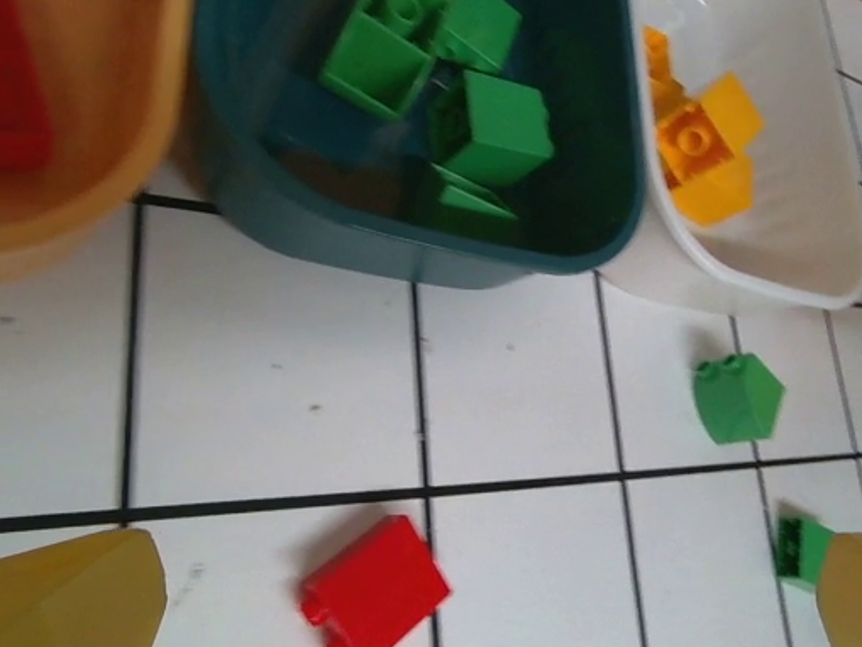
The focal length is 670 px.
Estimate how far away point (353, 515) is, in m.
0.230
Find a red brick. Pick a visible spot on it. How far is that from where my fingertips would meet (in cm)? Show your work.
Where the fingertips would meet: pixel (491, 564), depth ≈ 9.4 cm
Red brick: pixel (375, 590), depth ≈ 21.2 cm
Forward = object depth - fingertip depth = 21.2 - 9.4 = 11.8 cm
Right of the fingertips ≈ -3.5 cm
Down from the fingertips ≈ 5.2 cm
Total distance = √(forward² + right² + down²) = √(11.8² + (-3.5)² + 5.2²) = 13.4 cm
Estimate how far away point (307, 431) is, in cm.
22.9
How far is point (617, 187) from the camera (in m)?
0.260
